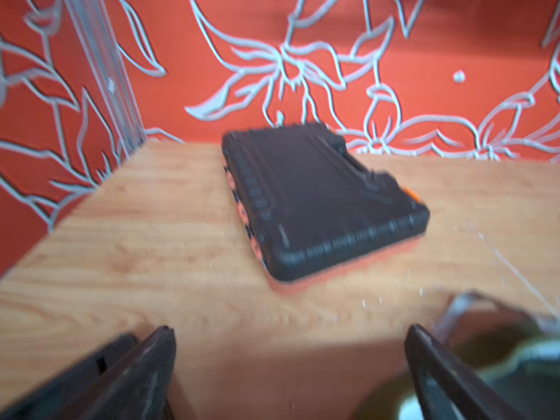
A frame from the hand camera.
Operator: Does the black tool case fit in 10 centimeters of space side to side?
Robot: no
